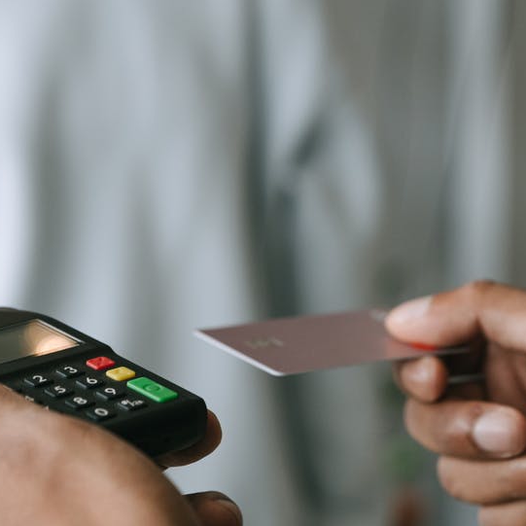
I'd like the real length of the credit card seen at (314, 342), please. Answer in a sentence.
The true length of the credit card seen at (314, 342), not its pixel size, is 9.3 centimeters.
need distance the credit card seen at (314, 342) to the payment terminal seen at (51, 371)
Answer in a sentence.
The credit card seen at (314, 342) and the payment terminal seen at (51, 371) sit about 10.6 centimeters from each other.
